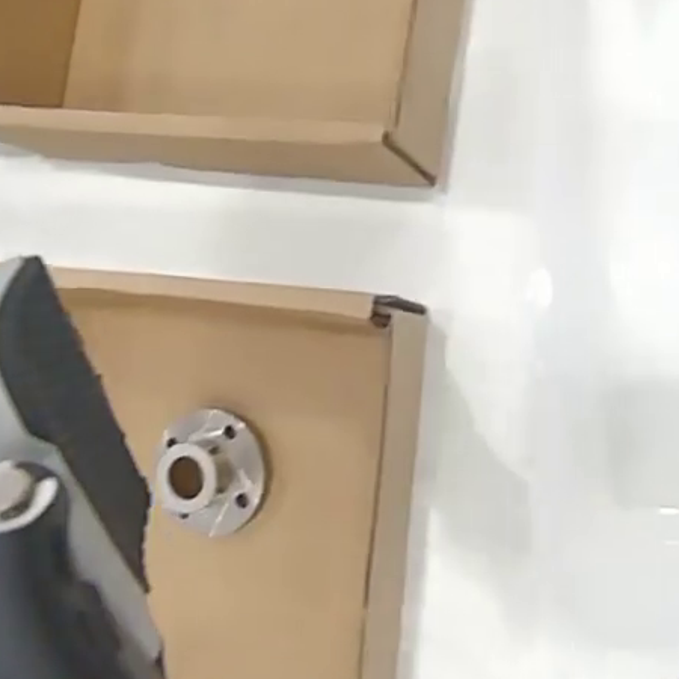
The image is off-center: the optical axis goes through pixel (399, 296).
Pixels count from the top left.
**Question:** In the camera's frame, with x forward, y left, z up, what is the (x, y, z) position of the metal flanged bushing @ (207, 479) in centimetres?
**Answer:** (29.9, 8.6, -7.5)

